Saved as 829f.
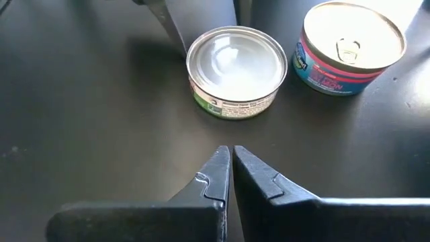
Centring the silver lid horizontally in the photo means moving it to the left.
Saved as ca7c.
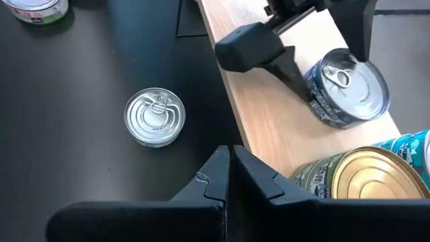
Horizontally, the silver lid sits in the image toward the right.
